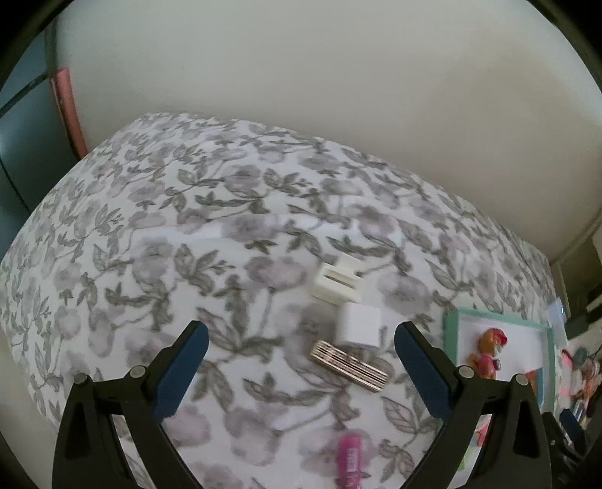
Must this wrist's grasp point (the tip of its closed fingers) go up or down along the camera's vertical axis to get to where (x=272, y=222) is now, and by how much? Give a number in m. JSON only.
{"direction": "up", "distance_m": 0.079}

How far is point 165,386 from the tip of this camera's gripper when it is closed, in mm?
84

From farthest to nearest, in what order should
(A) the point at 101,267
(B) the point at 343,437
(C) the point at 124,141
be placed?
(C) the point at 124,141 > (A) the point at 101,267 > (B) the point at 343,437

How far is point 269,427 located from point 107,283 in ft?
0.843

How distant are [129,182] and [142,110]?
1.523ft

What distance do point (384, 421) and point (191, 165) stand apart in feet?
1.521

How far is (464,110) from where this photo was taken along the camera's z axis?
0.955 feet

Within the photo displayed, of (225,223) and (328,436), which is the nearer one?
(328,436)

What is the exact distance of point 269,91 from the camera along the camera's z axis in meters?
0.409

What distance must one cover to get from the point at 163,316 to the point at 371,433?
248 mm

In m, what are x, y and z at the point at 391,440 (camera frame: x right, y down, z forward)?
(0.092, 0.185, 0.167)

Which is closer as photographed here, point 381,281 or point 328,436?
point 328,436

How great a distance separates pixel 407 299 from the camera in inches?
10.12

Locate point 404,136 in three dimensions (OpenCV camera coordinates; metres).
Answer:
(0.211, -0.248, 0.389)

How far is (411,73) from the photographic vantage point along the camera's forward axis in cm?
28.8

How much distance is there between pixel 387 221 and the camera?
304 mm

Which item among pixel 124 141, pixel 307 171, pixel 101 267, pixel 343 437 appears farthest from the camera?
pixel 124 141

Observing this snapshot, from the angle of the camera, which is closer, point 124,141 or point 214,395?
point 214,395

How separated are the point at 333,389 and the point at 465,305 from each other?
8.57 inches

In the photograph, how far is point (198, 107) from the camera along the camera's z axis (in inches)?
18.80

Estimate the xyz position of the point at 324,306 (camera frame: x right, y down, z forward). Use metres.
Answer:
(0.026, 0.051, 0.243)

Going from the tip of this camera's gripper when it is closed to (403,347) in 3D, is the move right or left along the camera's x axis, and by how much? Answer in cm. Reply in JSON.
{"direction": "right", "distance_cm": 5.0}

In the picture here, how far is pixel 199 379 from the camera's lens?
186 mm

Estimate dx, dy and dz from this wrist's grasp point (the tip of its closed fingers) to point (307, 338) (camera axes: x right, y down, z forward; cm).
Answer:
(0.7, 4.5, 9.2)

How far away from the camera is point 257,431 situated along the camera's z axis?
0.544 ft

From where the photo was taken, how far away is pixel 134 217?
0.278 meters

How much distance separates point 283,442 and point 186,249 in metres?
0.240
